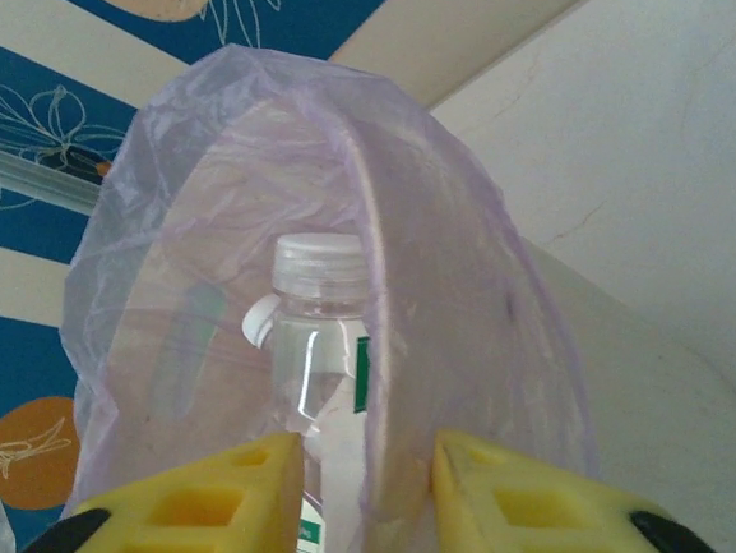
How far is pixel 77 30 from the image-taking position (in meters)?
0.567

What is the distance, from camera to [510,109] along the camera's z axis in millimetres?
513

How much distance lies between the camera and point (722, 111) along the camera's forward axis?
1.146ft

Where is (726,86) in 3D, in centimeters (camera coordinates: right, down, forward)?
(25.1, -13.3, 35.2)

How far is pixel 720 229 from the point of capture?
1.081 ft

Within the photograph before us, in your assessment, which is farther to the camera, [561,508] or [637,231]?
[637,231]

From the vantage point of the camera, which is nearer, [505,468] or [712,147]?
[505,468]

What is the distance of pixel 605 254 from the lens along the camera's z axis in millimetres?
388

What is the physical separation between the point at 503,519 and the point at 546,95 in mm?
490

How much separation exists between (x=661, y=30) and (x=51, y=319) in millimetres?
883

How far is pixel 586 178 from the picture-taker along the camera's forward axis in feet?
1.380

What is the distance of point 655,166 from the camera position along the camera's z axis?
14.80 inches

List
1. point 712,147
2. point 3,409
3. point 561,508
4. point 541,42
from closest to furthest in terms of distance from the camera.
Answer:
point 561,508 → point 712,147 → point 541,42 → point 3,409

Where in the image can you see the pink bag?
(466, 252)

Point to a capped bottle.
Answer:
[319, 341]

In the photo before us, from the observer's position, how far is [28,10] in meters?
0.546

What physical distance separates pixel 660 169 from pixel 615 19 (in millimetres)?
163

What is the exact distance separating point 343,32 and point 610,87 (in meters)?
0.291

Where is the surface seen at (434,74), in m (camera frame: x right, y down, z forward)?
(0.081, -0.245, 0.610)
